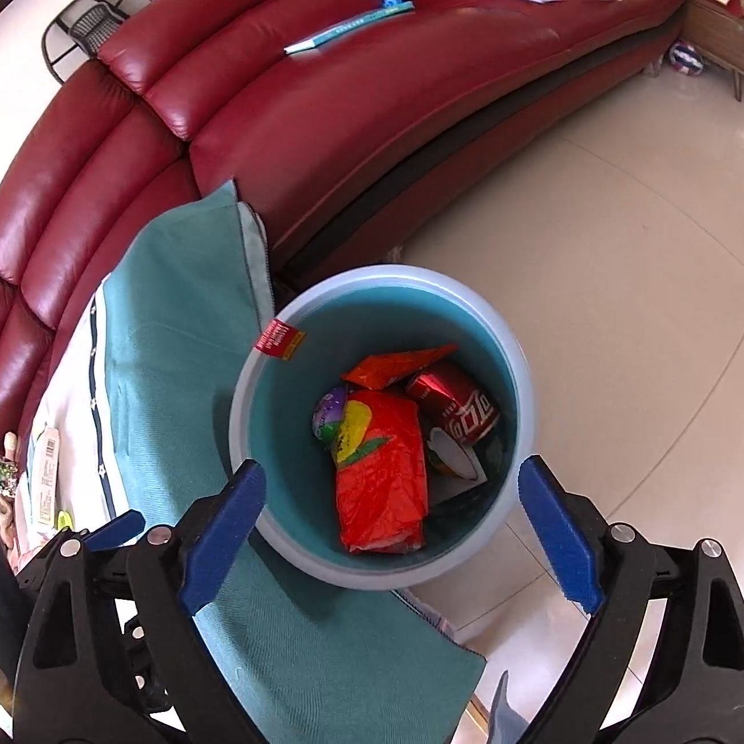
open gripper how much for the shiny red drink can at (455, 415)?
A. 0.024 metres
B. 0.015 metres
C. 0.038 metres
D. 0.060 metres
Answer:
D.
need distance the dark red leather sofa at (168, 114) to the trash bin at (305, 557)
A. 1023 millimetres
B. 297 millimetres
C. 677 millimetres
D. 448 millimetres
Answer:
A.
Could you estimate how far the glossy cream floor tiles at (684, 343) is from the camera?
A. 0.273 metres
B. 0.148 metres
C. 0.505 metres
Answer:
C.
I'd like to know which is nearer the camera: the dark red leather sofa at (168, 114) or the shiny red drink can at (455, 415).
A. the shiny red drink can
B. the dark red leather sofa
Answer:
A.
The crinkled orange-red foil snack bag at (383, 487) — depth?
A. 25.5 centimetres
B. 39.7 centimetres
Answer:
A.
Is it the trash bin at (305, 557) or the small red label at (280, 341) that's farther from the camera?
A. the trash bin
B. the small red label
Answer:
B.
